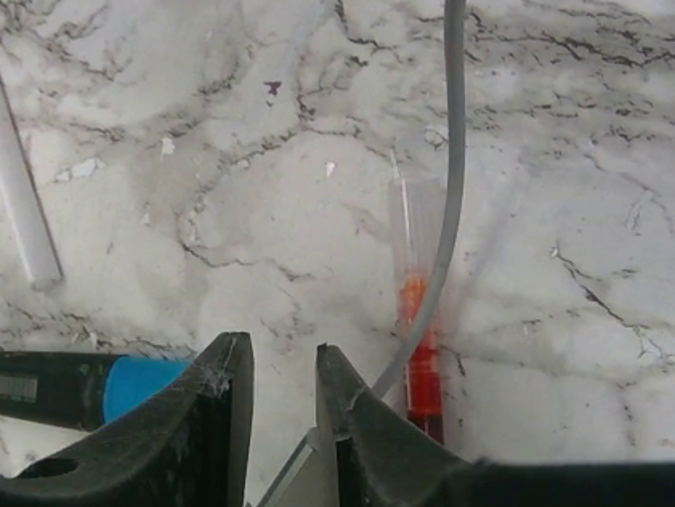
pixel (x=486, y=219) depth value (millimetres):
180
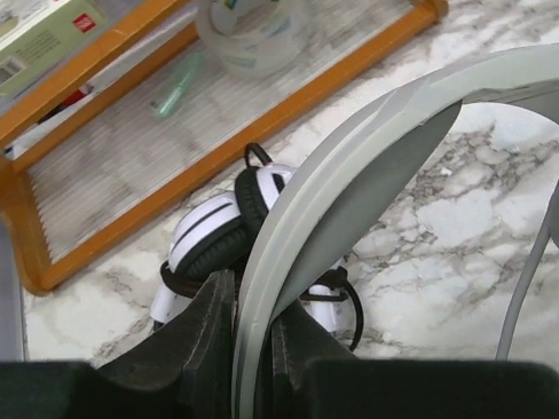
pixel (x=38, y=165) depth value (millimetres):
559
